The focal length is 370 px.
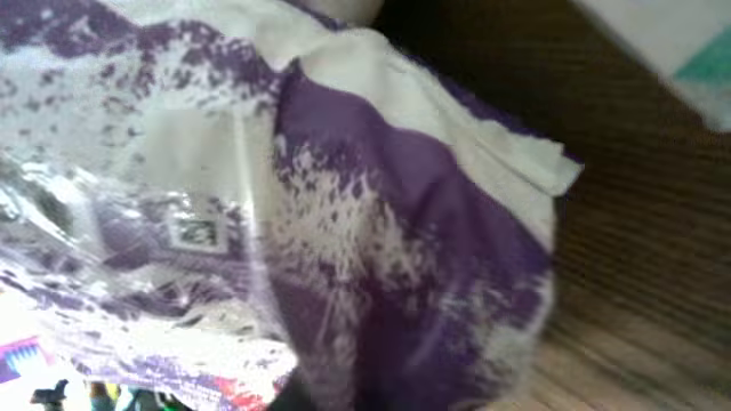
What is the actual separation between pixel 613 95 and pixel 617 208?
0.073ft

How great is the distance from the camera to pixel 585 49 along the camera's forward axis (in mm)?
73

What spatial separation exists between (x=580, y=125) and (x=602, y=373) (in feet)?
0.183

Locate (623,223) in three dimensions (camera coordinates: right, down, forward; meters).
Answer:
(0.052, 0.004, 0.074)

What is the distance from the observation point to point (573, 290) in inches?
3.31

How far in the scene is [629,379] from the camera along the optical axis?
0.079m

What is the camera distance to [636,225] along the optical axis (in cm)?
7.2

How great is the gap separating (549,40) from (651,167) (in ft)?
0.106

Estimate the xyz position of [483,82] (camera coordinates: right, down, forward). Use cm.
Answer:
(3.0, -3.0, 9.1)

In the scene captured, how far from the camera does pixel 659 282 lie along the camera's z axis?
7.1cm

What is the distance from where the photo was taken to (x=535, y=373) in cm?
9.6

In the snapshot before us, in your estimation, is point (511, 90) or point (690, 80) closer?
point (690, 80)

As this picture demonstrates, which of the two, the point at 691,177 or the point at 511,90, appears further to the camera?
the point at 511,90

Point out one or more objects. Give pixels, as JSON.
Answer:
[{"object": "small square code", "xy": [197, 232]}, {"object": "crinkled purple packet", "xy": [377, 194]}]

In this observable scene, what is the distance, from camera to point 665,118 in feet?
0.215

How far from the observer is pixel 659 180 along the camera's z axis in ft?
0.223
